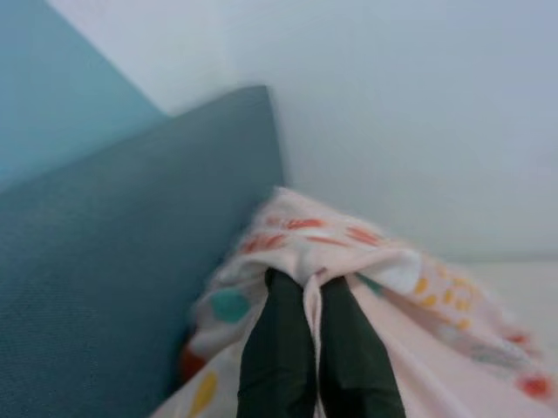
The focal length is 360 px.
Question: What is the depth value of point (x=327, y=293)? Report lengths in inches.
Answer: Roughly 3.2 inches from the viewpoint.

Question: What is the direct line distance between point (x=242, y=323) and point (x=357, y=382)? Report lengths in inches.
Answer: I'd say 2.2 inches.

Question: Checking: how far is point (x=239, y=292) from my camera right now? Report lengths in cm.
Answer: Close to 11.9 centimeters.

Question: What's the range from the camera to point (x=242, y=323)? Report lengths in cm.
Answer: The camera is 11.3 centimeters from point (x=242, y=323).

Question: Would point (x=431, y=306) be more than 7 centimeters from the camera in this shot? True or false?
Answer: True.

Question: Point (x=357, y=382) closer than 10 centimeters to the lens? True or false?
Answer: True.

